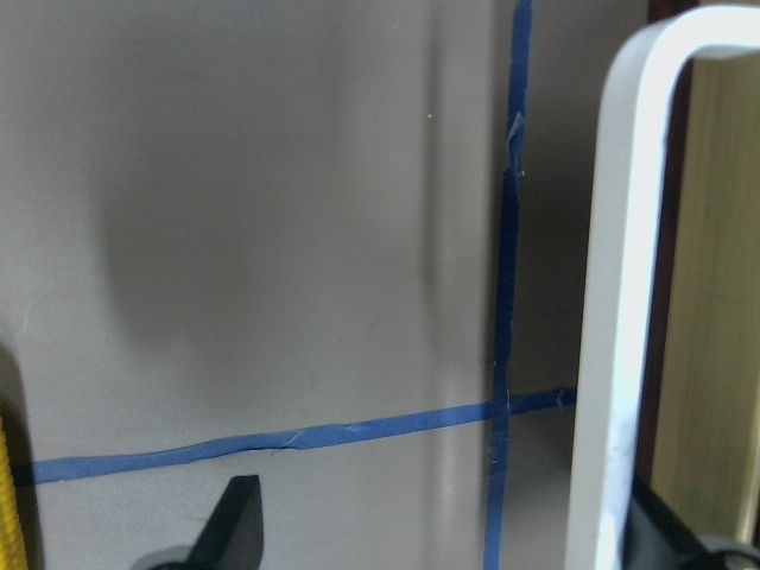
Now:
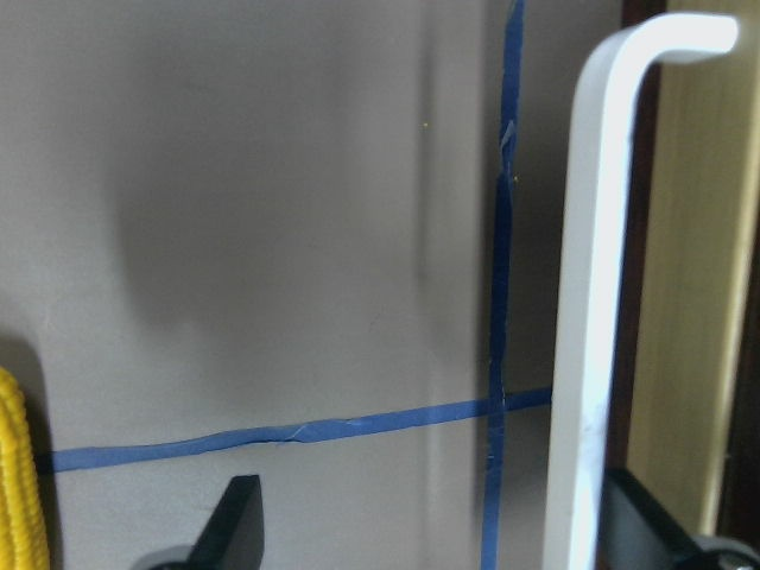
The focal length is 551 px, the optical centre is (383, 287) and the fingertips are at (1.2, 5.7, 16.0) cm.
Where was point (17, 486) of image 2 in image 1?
out of view
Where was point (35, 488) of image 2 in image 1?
[12, 504]
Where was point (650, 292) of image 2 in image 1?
[680, 297]
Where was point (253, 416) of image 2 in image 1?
[247, 422]
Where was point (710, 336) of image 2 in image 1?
[749, 346]
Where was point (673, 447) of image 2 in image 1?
[704, 463]
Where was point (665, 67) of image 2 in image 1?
[699, 63]
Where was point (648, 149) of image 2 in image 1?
[679, 149]
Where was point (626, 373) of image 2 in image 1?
[652, 383]
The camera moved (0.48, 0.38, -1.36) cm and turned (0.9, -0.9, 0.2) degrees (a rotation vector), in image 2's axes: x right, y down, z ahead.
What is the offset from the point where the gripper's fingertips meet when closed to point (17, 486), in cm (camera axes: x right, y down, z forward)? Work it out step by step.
Match in image 1: out of view, so can't triangulate
Depth by eye ≈ 19.9 cm
Right of the camera = (x − centre x) × depth / focal length = (17 − 383) × 19.9 / 551 = -13.2 cm
Down from the camera = (y − centre y) × depth / focal length = (486 − 287) × 19.9 / 551 = 7.2 cm
Offset = (right, down, depth) − fingertips = (-13.2, 7.2, 19.9) − (1.2, 5.7, 16.0) = (-14.4, 1.5, 3.9) cm
Would closing now pinch that exact spot? no
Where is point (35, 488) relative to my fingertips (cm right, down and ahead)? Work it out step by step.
Match in image 1: (12, 504)
Lens distortion: small
Without the rotation = (12, 504) rotated by (-0.9, 0.9, -0.2) degrees = (23, 513)
Parallax in y = 513 − 488 = 25 px
Pixels from centre = 513 − 287 = 226 px
Depth = (focal length × move down − pixels from centre × move ahead) / parallax = (551 × 0.38 − 226 × (-1.36)) / 25 = (209.38 − (-307.36)) / 25 = 516.74 / 25 = 20.7 cm
Right of the camera = (x − centre x) × depth / focal length = (35 − 383) × 20.7 / 551 = -13.1 cm
Down from the camera = (y − centre y) × depth / focal length = (488 − 287) × 20.7 / 551 = 7.6 cm
Offset = (right, down, depth) − fingertips = (-13.1, 7.6, 20.7) − (1.2, 5.7, 16.0) = (-14.3, 1.9, 4.7) cm
Would closing now pinch that exact spot? no
